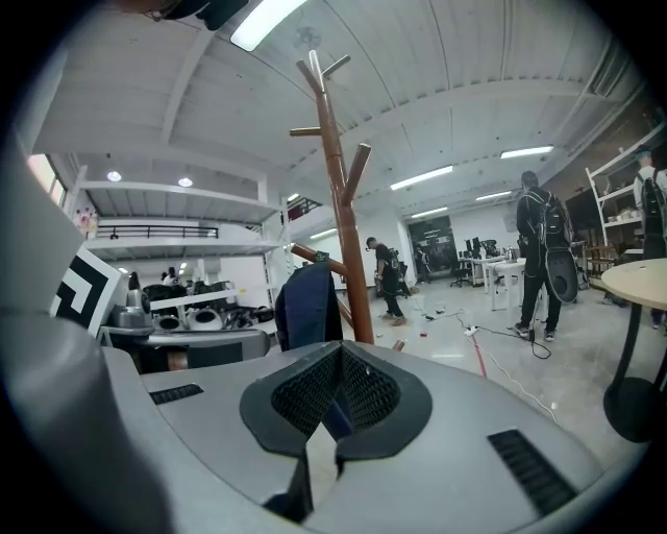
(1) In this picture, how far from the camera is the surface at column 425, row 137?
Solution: 1.85 metres
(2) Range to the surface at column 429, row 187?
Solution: 3.56 metres
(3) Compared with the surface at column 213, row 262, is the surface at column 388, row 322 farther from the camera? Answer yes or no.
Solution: no
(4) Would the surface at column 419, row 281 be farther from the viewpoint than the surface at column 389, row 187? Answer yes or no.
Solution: yes
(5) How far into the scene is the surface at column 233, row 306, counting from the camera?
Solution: 5.14 metres
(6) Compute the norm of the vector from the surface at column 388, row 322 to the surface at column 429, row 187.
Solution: 3.56 metres
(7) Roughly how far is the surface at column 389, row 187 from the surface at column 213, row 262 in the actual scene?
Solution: 6.59 metres
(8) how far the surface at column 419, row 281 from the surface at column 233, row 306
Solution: 6.72 metres
